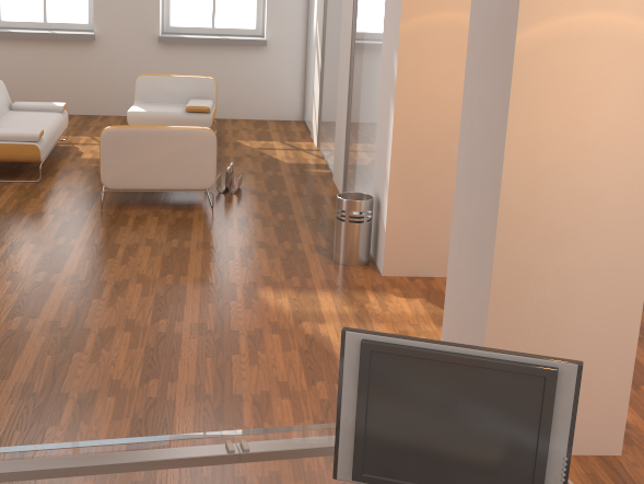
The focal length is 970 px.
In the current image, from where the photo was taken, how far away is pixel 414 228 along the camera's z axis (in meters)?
6.29

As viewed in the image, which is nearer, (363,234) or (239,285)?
(239,285)

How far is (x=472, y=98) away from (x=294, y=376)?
1.59 metres

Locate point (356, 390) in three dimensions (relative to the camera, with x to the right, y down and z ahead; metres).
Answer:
(0.08, 0.34, 2.22)

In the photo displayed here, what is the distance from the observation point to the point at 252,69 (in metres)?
12.0

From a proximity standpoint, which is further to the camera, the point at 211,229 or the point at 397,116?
the point at 211,229

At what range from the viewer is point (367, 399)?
2205 mm

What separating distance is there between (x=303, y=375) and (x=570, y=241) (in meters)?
1.54

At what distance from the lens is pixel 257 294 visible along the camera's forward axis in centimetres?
589

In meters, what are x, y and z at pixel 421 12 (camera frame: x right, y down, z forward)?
(0.60, -1.39, 5.90)

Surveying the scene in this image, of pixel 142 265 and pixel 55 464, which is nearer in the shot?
pixel 55 464

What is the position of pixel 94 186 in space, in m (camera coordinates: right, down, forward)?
(-1.98, -0.48, 8.33)

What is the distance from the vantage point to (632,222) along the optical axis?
390 cm

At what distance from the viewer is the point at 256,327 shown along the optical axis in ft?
17.6

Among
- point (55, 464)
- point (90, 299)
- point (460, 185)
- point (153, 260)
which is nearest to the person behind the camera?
point (55, 464)

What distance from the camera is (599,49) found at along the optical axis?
3685 millimetres

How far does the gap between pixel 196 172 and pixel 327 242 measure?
132 cm

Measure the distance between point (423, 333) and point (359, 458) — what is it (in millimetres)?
3201

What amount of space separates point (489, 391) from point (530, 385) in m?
0.09

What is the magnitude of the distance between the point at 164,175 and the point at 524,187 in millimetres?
4315

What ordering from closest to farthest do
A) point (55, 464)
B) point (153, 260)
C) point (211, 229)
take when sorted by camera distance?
point (55, 464), point (153, 260), point (211, 229)

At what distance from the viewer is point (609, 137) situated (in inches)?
149

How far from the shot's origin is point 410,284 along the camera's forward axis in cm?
623
